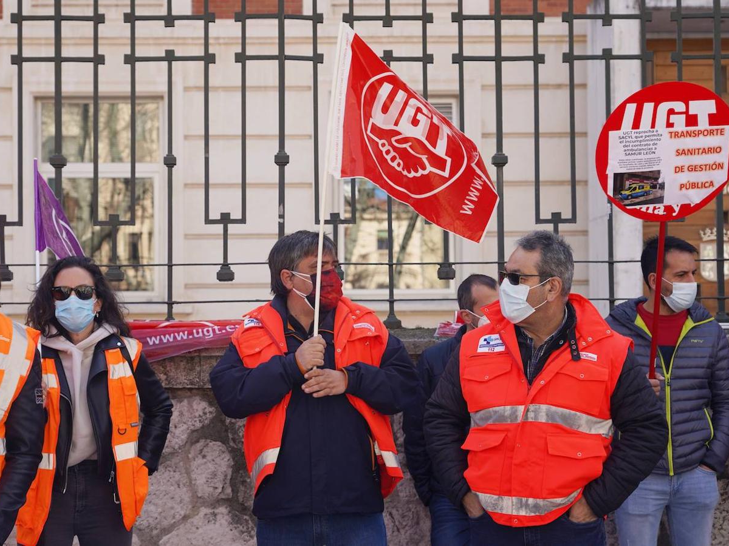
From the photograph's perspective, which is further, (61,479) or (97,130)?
(97,130)

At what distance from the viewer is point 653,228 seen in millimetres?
9330

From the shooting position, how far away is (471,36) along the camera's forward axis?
30.4 feet

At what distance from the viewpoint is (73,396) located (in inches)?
145

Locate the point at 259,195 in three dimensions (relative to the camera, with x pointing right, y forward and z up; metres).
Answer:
(-1.05, 9.25, 0.78)

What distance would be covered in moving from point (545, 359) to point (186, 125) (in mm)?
6657

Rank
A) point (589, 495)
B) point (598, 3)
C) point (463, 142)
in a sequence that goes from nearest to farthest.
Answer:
point (589, 495), point (463, 142), point (598, 3)

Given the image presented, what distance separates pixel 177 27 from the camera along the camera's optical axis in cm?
920

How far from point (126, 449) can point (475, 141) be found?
630cm

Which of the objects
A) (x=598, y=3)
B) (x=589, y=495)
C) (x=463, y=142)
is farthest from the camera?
(x=598, y=3)

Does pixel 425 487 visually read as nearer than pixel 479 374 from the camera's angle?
No

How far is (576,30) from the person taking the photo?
947 cm

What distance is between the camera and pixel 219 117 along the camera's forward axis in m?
9.33

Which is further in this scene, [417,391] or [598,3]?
[598,3]

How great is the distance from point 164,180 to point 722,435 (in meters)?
6.61

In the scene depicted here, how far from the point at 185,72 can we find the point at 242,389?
250 inches

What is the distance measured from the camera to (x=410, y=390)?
381 centimetres

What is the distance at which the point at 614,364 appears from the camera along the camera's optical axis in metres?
3.38

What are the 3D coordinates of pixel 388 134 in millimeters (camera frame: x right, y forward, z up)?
(105, 4048, 606)

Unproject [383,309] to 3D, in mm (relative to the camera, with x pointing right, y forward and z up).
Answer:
(177, 8854, -352)

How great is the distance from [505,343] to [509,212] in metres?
5.88

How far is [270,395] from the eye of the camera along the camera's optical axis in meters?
3.58

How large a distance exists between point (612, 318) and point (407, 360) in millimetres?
1141
